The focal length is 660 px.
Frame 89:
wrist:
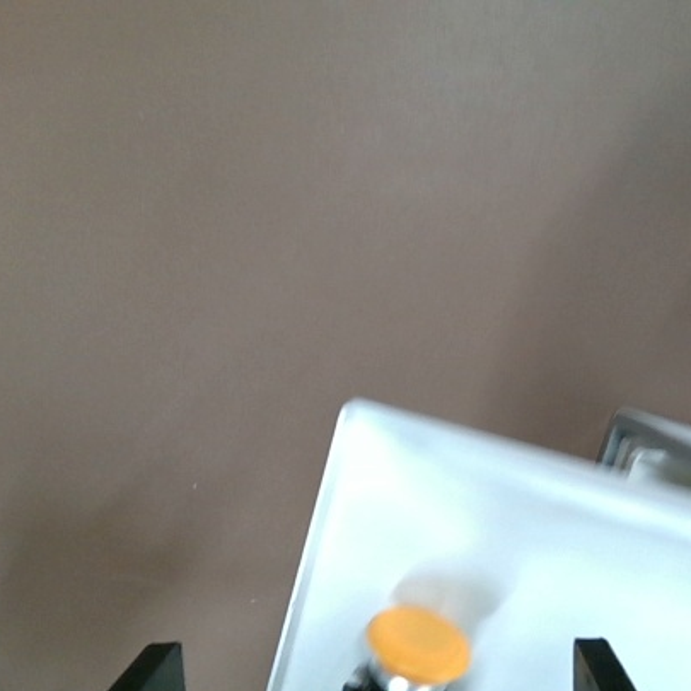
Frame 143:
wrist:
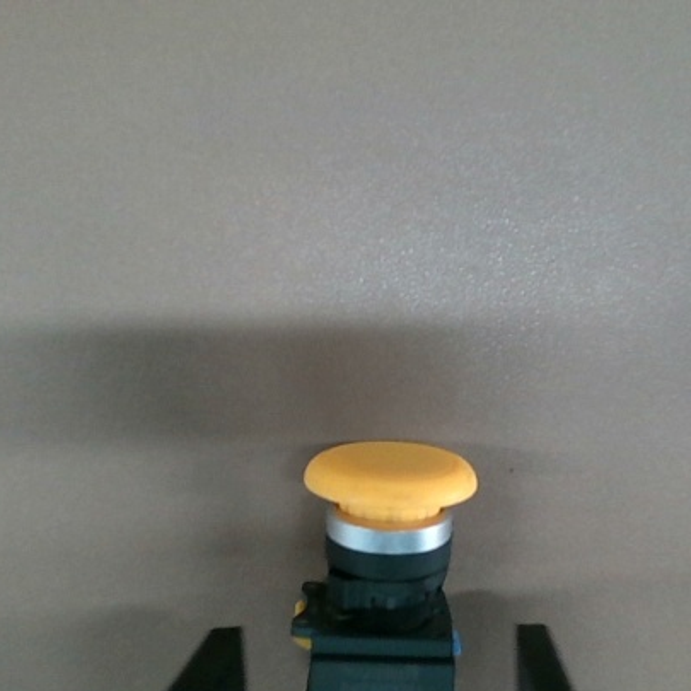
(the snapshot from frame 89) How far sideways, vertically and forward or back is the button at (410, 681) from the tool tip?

Head 7 mm right, 43 mm down and 64 mm forward.

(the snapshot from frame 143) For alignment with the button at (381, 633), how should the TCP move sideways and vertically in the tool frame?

Go 2 mm right and 15 mm up.

